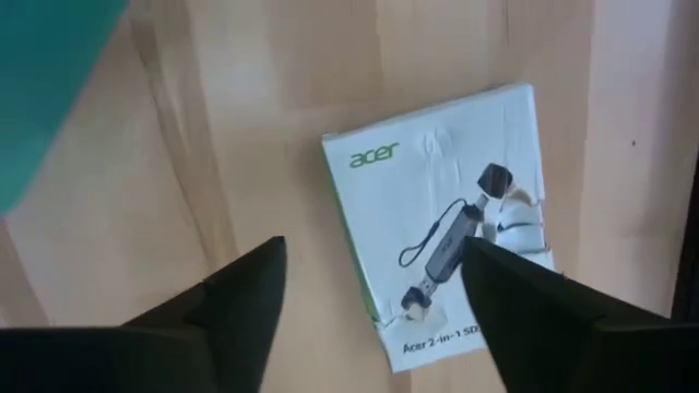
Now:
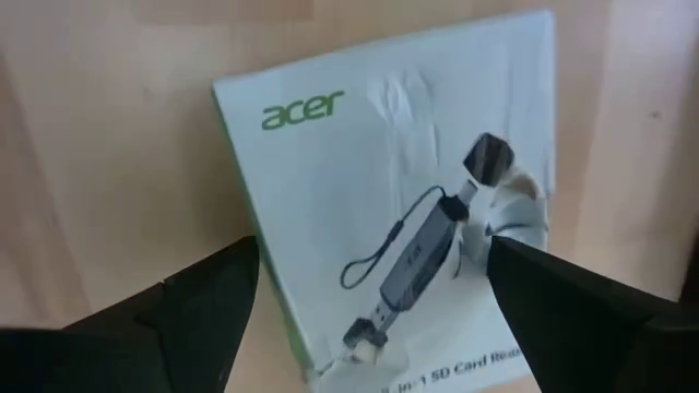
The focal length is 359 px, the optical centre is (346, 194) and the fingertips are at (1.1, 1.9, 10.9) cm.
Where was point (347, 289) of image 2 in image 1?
[403, 267]
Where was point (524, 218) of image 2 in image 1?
[525, 219]
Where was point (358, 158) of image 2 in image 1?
[409, 183]
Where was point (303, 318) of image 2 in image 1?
[373, 287]
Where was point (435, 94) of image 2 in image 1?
[456, 140]
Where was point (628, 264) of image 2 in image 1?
[624, 255]
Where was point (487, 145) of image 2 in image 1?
[493, 171]
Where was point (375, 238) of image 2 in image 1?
[420, 233]
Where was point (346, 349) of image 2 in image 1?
[403, 310]
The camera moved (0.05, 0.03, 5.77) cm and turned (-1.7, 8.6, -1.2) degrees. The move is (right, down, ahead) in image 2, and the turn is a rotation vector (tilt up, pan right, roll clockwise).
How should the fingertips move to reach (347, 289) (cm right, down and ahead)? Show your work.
In image 1: (403, 267)
Lens distortion: small
With the camera's turn undone = (403, 267) rotated by (1.7, -8.6, 1.2) degrees = (347, 256)
Shift in y = 256 - 289 = -33 px
Pixels from centre = 256 - 194 = 62 px
Depth = (focal length * move down - pixels from centre * move ahead) / shift = (359 * 0.03 - 62 * 5.77) / (-33) = (10.77 - 357.74) / (-33) = -346.97 / (-33) = 10.5 cm
Right of the camera = (x - centre x) * depth / focal length = (347 - 346) * 10.5 / 359 = 0.0 cm
Down from the camera = (y - centre y) * depth / focal length = (289 - 194) * 10.5 / 359 = 2.8 cm
From the fingertips = (right, down, depth) - fingertips = (0.0, 2.8, 10.5) - (1.1, 1.9, 10.9) = (-1.1, 0.9, -0.4) cm
Would closing now pinch that exact spot? yes
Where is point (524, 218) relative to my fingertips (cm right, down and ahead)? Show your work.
In image 1: (525, 219)
Lens distortion: small
With the camera's turn undone = (525, 219) rotated by (1.7, -8.6, 1.2) degrees = (461, 210)
Shift in x = 461 - 524 = -63 px
Pixels from centre = 461 - 346 = 115 px
Depth = (focal length * move right - pixels from centre * move ahead) / shift = (359 * 0.05 - 115 * 5.77) / (-63) = (17.95 - 663.55) / (-63) = -645.6 / (-63) = 10.2 cm
Right of the camera = (x - centre x) * depth / focal length = (524 - 346) * 10.2 / 359 = 5.1 cm
Down from the camera = (y - centre y) * depth / focal length = (218 - 194) * 10.2 / 359 = 0.7 cm
From the fingertips = (right, down, depth) - fingertips = (5.1, 0.7, 10.2) - (1.1, 1.9, 10.9) = (4.0, -1.2, -0.7) cm
Would closing now pinch that exact spot? maybe
